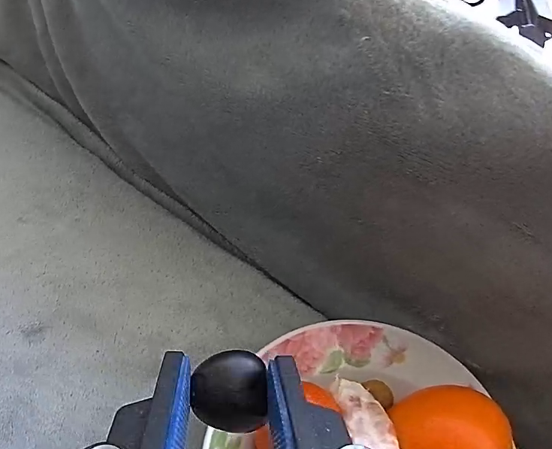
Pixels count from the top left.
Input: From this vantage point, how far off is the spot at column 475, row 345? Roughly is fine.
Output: Roughly 243 millimetres from the viewpoint.
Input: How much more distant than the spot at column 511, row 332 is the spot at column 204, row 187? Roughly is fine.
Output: The spot at column 204, row 187 is 62 millimetres farther back.
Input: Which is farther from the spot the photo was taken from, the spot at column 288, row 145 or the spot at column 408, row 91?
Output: It's the spot at column 288, row 145.
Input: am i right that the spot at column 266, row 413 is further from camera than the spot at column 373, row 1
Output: no
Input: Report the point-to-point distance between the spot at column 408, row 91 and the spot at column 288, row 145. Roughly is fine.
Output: Roughly 66 millimetres in a straight line.
